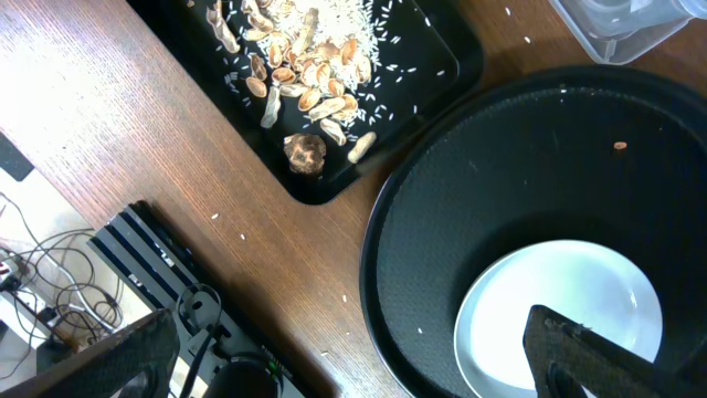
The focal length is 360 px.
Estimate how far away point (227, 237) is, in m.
0.35
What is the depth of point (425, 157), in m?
0.32
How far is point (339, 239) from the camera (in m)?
0.34
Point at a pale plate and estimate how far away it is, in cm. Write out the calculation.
Location: (570, 275)
Opposite edges: (454, 344), (650, 285)
Apparent size = √((650 - 454)² + (344 - 285)²) = 205 px
Real size ≈ 18.8 cm
Distance from the camera = focal length × real size / apparent size = 360 × 18.8 / 205 = 33.0 cm
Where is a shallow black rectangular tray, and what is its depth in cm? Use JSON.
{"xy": [438, 45], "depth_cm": 30.1}
